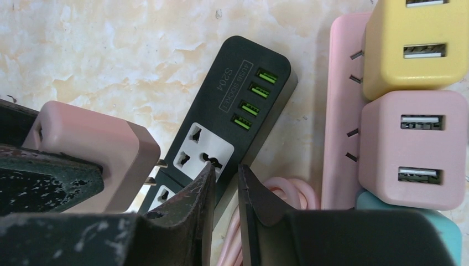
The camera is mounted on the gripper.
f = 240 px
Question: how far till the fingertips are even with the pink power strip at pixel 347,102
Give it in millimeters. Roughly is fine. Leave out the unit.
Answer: 15

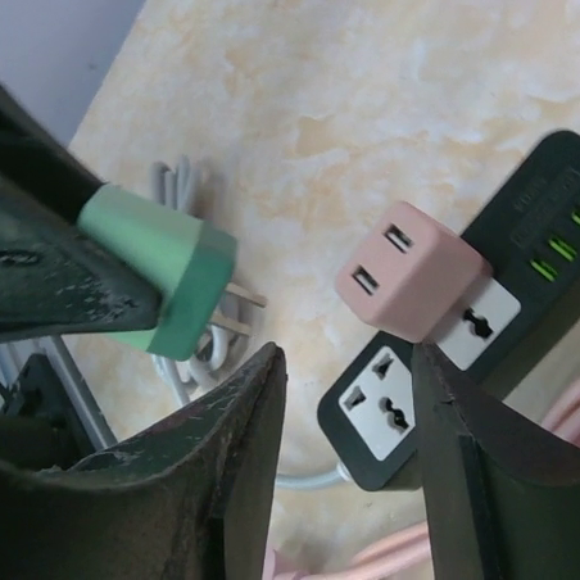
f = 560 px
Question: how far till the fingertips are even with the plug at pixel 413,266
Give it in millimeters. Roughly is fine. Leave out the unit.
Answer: 37

